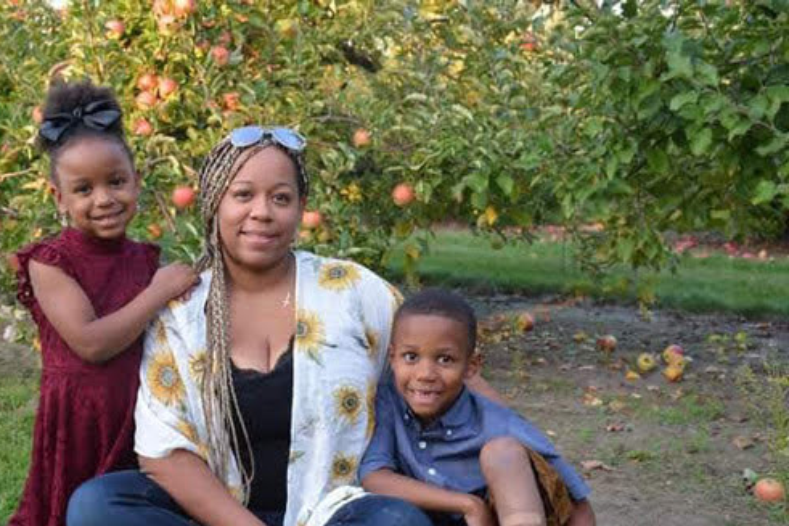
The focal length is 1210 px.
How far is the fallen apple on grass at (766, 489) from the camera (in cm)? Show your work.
Edge pixels: (751, 490), (785, 490)
Physical size: about 10.4 cm
Apparent size = 785 - 751 = 34 px
Distance from the camera = focal length * physical size / apparent size = 1210 * 10.4 / 34 = 370.1 cm
